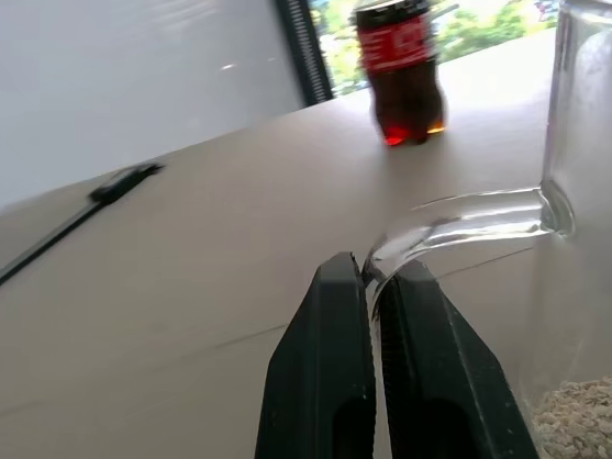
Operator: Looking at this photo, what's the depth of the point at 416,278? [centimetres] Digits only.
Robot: 7.9
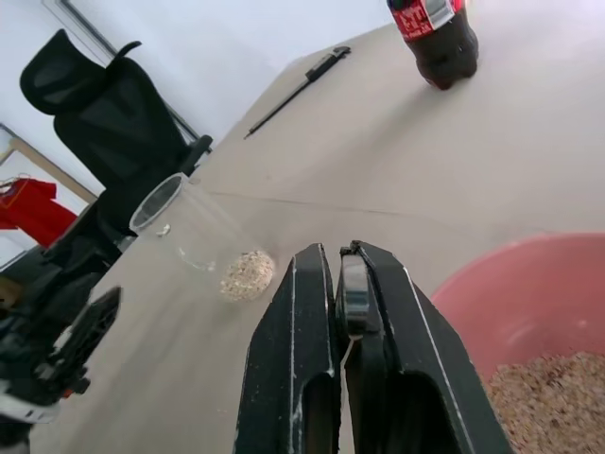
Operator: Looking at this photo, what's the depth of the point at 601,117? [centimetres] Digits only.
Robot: 24.8
